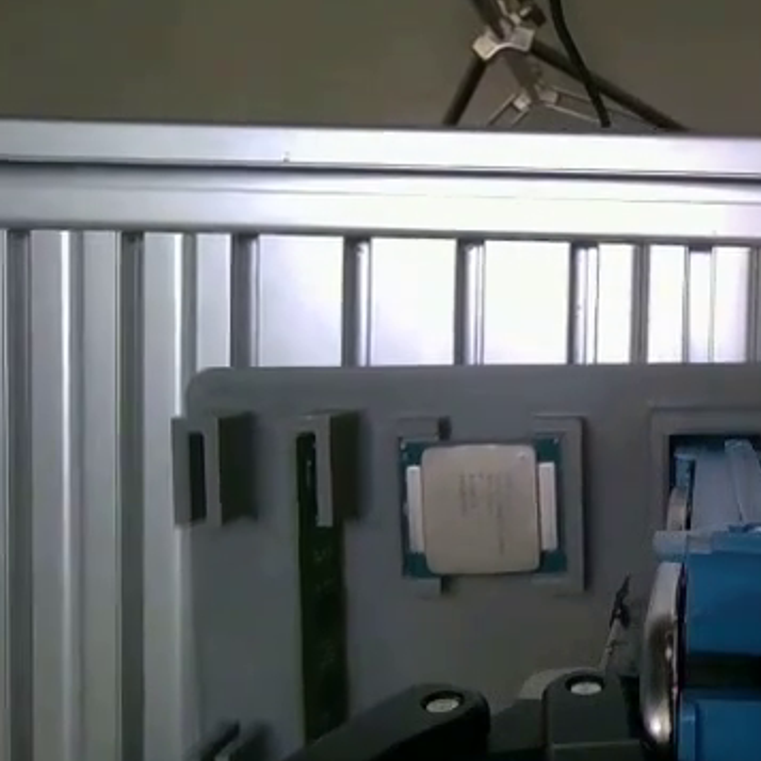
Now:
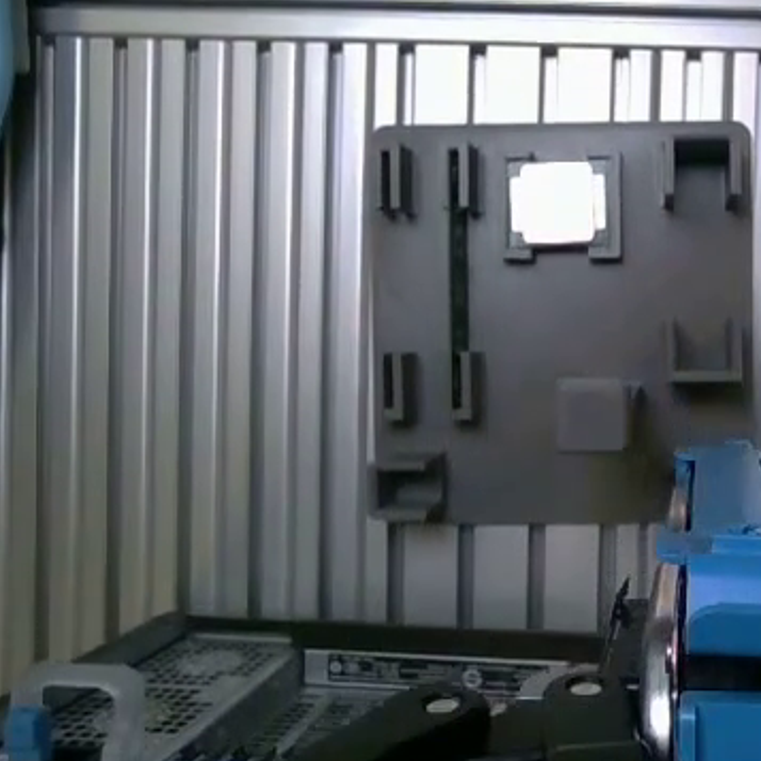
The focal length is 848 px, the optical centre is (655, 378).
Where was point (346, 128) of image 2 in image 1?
[153, 362]
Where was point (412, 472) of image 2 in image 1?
out of view
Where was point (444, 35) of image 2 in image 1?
[302, 219]
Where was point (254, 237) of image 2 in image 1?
[11, 538]
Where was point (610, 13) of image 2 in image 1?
[566, 181]
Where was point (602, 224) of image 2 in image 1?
[552, 542]
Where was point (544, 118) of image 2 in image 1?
[466, 353]
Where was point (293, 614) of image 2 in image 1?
out of view
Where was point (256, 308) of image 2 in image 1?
[16, 648]
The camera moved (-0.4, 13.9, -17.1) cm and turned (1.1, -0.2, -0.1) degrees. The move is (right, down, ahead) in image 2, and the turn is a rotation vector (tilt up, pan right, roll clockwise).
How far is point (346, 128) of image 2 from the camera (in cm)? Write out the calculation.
Match in image 1: (153, 362)
Lens distortion: small
With the camera's turn undone = (153, 362) rotated by (-1.1, 0.2, 0.1) degrees = (157, 377)
Disparity in y = 377 - 128 = 249 px
Pixels from centre = 377 - 378 = -1 px
Depth = (focal length · move down - pixels from centre · move ahead) / disparity = (848 · 13.9 - (-1) · (-17.1)) / 249 = (11787.2 - 17.1) / 249 = 11770.1 / 249 = 47.3 cm
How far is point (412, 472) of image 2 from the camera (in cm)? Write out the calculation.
Match in image 1: out of view, so can't triangulate
Depth ≈ 44.0 cm
